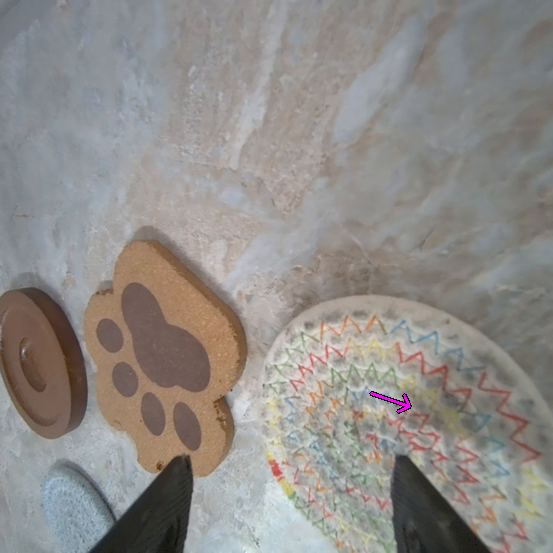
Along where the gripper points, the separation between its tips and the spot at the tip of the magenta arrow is two centimetres.
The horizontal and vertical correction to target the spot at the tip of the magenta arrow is four centimetres right and one centimetre up.
